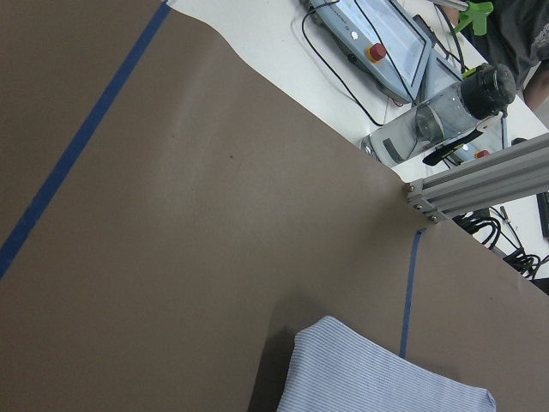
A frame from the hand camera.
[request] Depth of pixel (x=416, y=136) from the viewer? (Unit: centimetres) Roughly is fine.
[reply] Pixel (x=416, y=136) sits about 61 cm away.
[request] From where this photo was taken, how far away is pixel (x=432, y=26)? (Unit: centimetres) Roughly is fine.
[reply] Depth: 97 cm.
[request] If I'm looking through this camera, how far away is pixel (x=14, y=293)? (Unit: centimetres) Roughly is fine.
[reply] Somewhere near 26 cm.
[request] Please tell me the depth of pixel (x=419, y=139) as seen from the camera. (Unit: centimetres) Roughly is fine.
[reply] I'd say 61 cm.
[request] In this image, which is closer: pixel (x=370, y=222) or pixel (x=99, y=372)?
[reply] Pixel (x=99, y=372) is nearer.
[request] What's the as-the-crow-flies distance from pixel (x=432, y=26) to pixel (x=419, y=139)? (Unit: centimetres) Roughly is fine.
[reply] roughly 52 cm
